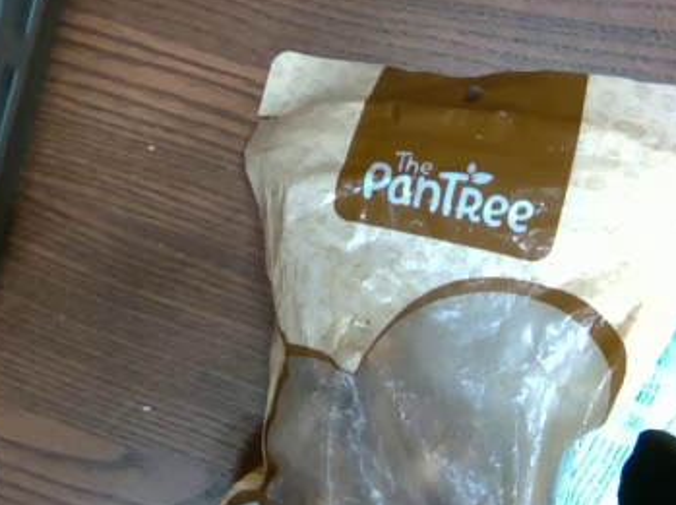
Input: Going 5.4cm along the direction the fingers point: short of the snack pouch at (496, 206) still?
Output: Yes
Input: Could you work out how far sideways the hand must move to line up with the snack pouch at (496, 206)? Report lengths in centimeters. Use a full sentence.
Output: The side-to-side move that centers the gripper on the snack pouch at (496, 206) is 6.6cm to the right.
